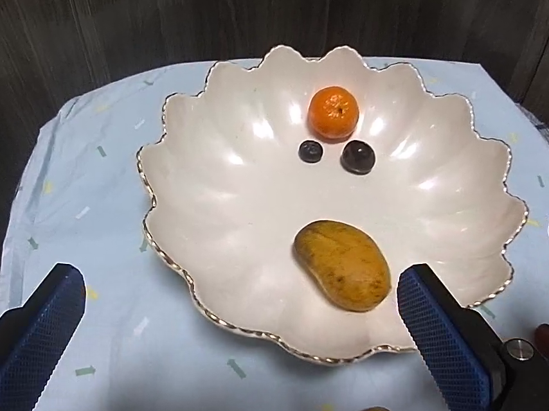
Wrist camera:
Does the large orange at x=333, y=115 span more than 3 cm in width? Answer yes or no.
yes
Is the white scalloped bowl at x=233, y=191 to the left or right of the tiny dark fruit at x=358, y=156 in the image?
left
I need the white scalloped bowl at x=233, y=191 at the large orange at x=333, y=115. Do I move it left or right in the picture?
right
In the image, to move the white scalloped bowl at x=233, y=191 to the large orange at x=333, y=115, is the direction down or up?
up
